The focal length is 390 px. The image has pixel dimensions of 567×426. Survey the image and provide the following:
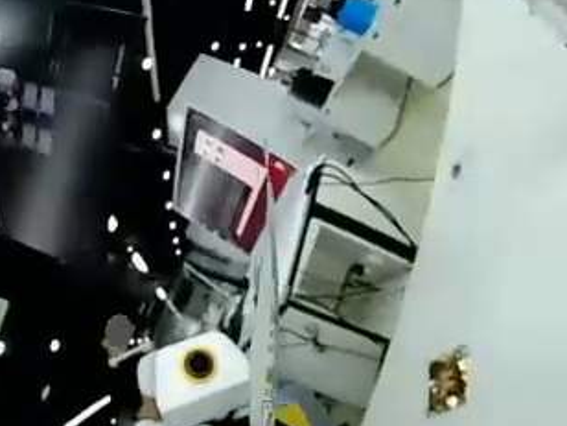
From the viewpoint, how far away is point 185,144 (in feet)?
2.377

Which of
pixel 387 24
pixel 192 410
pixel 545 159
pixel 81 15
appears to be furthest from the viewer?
pixel 387 24

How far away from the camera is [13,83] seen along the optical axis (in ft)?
1.930

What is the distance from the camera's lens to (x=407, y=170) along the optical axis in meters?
2.981

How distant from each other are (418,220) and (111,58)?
6.666 ft

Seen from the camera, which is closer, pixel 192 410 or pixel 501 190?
pixel 192 410

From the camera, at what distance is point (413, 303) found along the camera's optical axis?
0.492 meters

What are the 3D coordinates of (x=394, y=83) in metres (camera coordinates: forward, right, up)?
(3.840, 1.163, 1.383)

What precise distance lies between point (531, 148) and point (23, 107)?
82.1 cm

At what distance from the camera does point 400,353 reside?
0.460 metres

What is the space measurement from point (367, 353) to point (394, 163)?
200.3 cm

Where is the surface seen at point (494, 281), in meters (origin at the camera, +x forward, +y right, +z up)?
(0.346, 0.212, -0.060)

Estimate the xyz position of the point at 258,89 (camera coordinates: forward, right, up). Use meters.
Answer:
(4.752, -0.294, 1.568)

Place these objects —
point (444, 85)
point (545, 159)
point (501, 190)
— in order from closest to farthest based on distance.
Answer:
point (545, 159) → point (501, 190) → point (444, 85)

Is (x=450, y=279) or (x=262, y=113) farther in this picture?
(x=262, y=113)

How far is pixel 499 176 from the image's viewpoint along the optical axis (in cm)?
41.4

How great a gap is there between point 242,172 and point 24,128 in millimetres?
452

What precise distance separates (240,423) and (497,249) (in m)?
0.305

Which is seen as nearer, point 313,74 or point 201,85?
point 313,74

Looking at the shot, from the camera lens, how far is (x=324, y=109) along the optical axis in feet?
12.424

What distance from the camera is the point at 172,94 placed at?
188.54 inches

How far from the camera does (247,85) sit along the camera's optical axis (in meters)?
4.768

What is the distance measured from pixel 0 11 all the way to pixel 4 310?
268.3 cm
